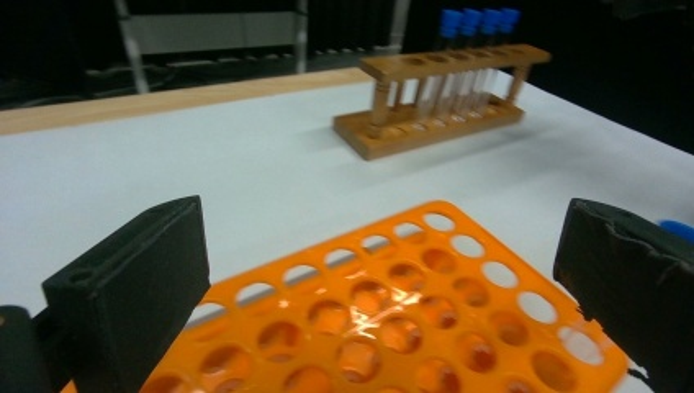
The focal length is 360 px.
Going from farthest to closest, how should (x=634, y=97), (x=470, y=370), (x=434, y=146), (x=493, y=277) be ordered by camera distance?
1. (x=634, y=97)
2. (x=434, y=146)
3. (x=493, y=277)
4. (x=470, y=370)

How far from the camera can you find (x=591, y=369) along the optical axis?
146 mm

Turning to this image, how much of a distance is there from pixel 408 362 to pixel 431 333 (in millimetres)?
18

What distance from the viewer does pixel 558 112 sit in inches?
19.29

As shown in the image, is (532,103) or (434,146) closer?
(434,146)

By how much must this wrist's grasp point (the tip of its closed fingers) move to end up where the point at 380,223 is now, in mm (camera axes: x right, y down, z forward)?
(10, 7, 89)

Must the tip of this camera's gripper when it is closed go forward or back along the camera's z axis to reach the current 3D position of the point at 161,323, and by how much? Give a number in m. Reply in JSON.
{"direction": "back", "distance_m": 0.045}

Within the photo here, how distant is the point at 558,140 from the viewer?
42.3 cm

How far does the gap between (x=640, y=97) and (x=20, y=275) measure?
104.3 cm

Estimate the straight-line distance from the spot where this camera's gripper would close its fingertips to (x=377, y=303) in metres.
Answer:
0.064

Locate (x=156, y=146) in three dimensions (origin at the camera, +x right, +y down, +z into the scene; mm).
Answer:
(-174, -46, 322)

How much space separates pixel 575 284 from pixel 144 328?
3.59 inches

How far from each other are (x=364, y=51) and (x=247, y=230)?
2.588 meters

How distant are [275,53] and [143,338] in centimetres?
238.8

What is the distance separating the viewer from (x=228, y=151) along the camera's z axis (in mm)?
327

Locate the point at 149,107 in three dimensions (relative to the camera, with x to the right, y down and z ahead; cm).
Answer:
(-23.1, -10.6, 41.5)

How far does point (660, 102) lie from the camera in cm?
74.3

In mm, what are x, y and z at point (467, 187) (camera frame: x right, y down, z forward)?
(110, -9, 326)

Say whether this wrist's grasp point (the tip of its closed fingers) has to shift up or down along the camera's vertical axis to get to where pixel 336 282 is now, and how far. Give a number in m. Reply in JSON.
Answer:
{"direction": "down", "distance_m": 0.032}

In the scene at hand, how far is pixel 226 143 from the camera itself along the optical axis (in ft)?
1.110

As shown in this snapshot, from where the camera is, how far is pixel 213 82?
6.204 ft

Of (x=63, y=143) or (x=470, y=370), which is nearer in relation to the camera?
(x=470, y=370)

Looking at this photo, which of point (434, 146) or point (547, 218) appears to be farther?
point (434, 146)

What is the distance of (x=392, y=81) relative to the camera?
11.65 inches

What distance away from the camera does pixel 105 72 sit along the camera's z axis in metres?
1.837

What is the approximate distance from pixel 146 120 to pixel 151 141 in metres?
0.043

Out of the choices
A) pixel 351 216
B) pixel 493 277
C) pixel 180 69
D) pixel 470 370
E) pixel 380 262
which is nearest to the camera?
pixel 470 370
